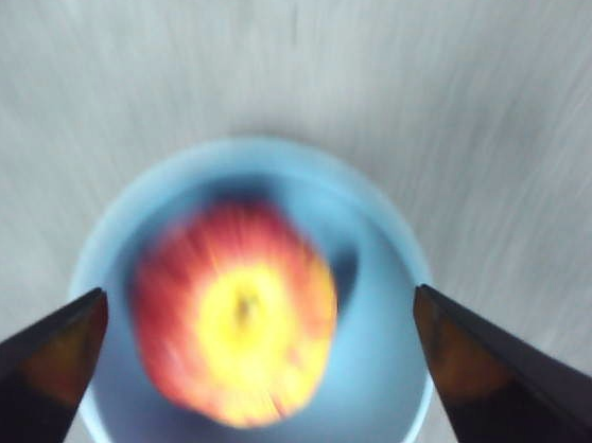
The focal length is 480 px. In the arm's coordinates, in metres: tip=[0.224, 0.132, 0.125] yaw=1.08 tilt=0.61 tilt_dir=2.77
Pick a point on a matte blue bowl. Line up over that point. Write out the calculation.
Matte blue bowl: pixel (380, 381)
Going straight down, the gripper lands at: (271, 302)
Offset right in the image ≈ 0.040 m
Offset up in the image ≈ -0.028 m
Image right, in the arm's axes = (cos(yaw), sin(yaw)) = (cos(1.08), sin(1.08)) = (0.471, 0.882)
Image up, in the arm's axes = (-sin(yaw), cos(yaw)) = (-0.882, 0.471)
Move = offset right * image right + offset up * image up = 0.040 * (0.471, 0.882) + (-0.028) * (-0.882, 0.471) = (0.044, 0.022) m
New position = tip + move = (0.224, 0.132) + (0.044, 0.022) = (0.268, 0.154) m
Distance to move = sqrt(0.044^2 + 0.022^2) = 0.049 m
Lined up before the move (within 0.02 m)? 0.049 >= 0.02, so no
